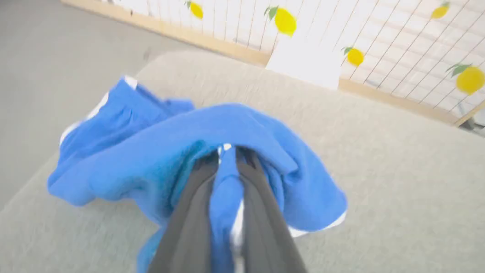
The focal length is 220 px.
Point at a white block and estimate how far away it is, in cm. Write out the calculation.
Position in the image: (307, 64)
Opposite edges: (274, 49), (340, 71)
Apparent size = √((340 - 274)² + (71 - 49)²) = 70 px
Physical size ≈ 22.1 cm
Depth = focal length · physical size / apparent size = 220 · 22.1 / 70 = 69.5 cm
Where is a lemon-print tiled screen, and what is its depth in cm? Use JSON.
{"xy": [339, 3], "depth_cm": 65.4}
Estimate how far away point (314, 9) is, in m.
0.69
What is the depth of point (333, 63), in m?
0.74
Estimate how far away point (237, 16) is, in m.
0.81
